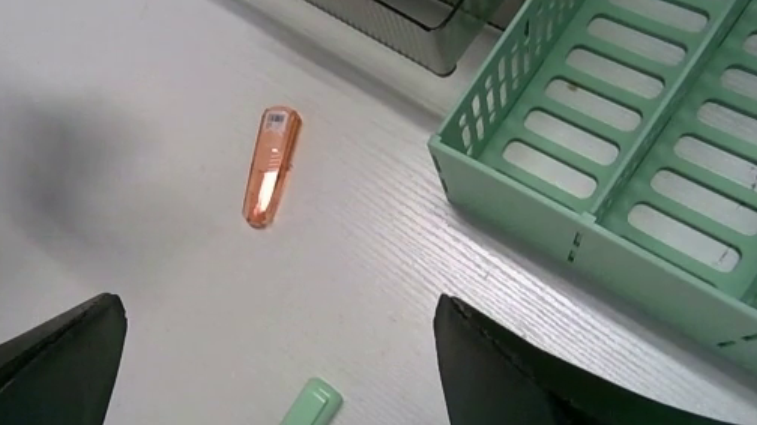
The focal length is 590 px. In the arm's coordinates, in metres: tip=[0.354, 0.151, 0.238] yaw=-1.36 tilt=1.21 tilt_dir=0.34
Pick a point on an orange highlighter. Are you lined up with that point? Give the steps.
Orange highlighter: pixel (281, 122)
Going straight down, the gripper lands at: (416, 378)
Error right in the picture ≈ -0.082 m
Error up in the picture ≈ 0.175 m
Picture right, in the arm's axes = (cos(yaw), sin(yaw)) = (cos(-1.36), sin(-1.36)) = (0.209, -0.978)
Picture up, in the arm's axes = (-sin(yaw), cos(yaw)) = (0.978, 0.209)
Move = error right × picture right + error up × picture up = -0.082 × (0.209, -0.978) + 0.175 × (0.978, 0.209) = (0.154, 0.117) m
Goal = tip + move = (0.354, 0.151) + (0.154, 0.117) = (0.508, 0.268) m
Distance to move = √(0.154² + 0.117²) = 0.193 m
Lined up (within 0.02 m)? 0.193 ≥ 0.02, so no
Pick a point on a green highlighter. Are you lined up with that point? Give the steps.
Green highlighter: pixel (319, 401)
Going straight down, the gripper lands at: (416, 378)
Error right in the picture ≈ -0.057 m
Error up in the picture ≈ -0.013 m
Picture right, in the arm's axes = (cos(yaw), sin(yaw)) = (cos(-1.36), sin(-1.36)) = (0.209, -0.978)
Picture up, in the arm's axes = (-sin(yaw), cos(yaw)) = (0.978, 0.209)
Move = error right × picture right + error up × picture up = -0.057 × (0.209, -0.978) + (-0.013) × (0.978, 0.209) = (-0.025, 0.053) m
Goal = tip + move = (0.354, 0.151) + (-0.025, 0.053) = (0.329, 0.204) m
Distance to move = √((-0.025)² + 0.053²) = 0.059 m
Lined up (within 0.02 m)? 0.059 ≥ 0.02, so no
